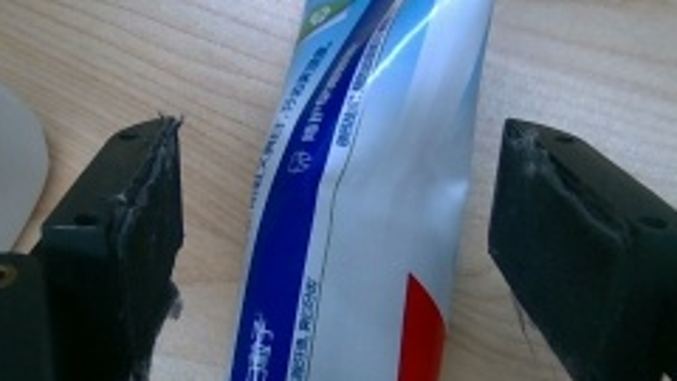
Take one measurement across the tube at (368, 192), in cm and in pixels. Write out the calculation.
Actual size ~ 4.2 cm
Opposite edges: (258, 174), (464, 208)
Size in pixels = sqrt((464 - 258)**2 + (208 - 174)**2) = 209 px
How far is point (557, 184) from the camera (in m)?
0.084
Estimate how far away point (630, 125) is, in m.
0.144
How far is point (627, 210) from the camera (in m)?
0.073
